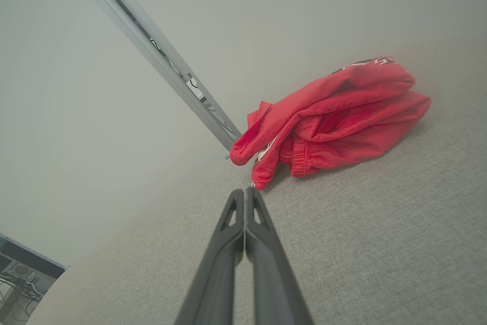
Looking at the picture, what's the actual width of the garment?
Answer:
3.6 in
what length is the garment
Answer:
7.7 in
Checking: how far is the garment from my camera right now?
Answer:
9.3 in
